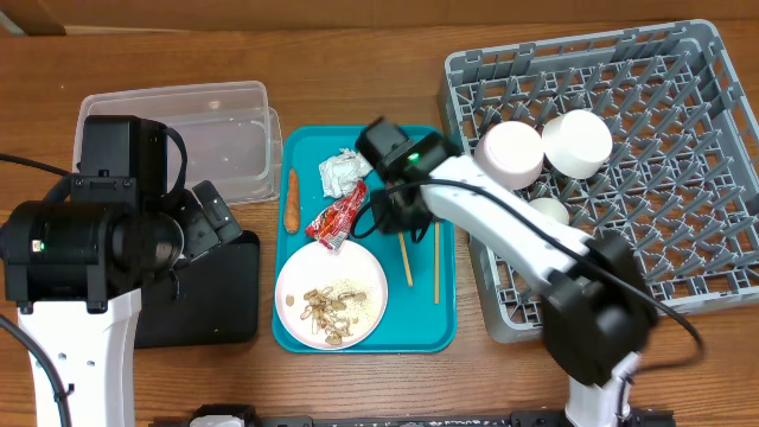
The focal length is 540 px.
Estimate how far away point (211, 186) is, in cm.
56.2
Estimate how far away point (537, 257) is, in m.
0.484
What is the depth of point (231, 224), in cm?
55.6
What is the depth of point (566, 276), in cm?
46.2
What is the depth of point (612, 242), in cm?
47.0
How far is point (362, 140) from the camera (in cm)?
68.8
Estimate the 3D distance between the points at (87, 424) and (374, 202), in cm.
48.1
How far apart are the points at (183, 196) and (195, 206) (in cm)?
1.6
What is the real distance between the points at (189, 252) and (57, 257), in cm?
18.6
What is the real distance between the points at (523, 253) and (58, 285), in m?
0.369
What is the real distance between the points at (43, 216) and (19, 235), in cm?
1.8
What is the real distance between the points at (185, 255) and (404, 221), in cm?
32.0
